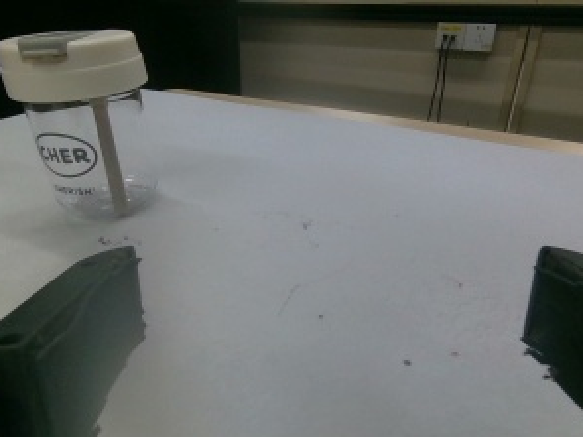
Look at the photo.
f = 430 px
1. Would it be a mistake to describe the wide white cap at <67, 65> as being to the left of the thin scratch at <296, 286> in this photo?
No.
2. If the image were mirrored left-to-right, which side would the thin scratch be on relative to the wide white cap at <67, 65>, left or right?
Left.
